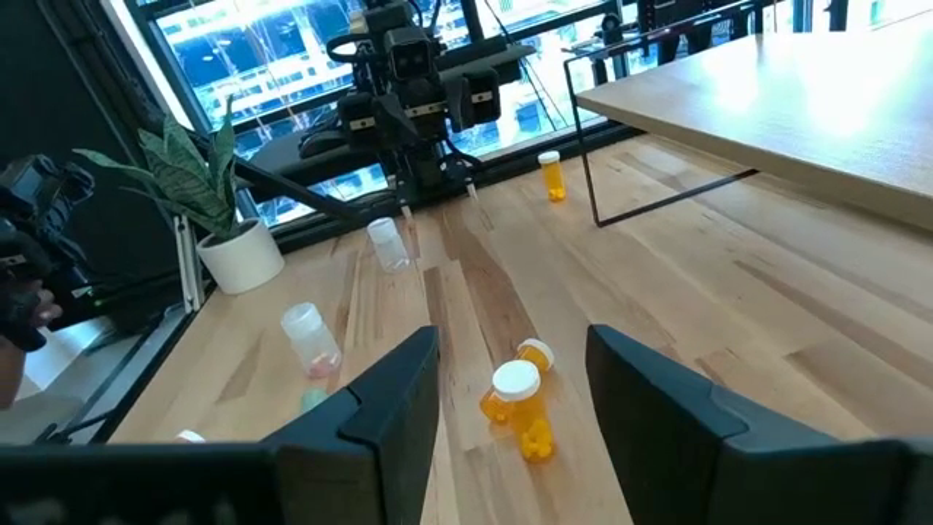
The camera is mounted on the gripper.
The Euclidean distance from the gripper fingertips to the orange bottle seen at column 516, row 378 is 164 millimeters.
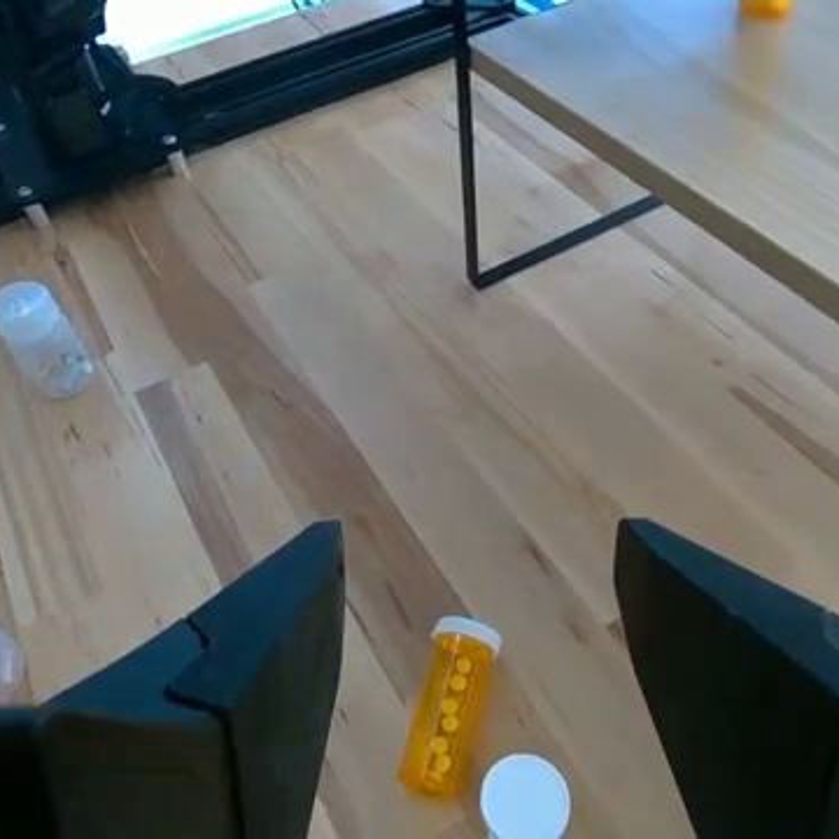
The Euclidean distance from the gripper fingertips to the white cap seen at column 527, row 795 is 147 millimeters.
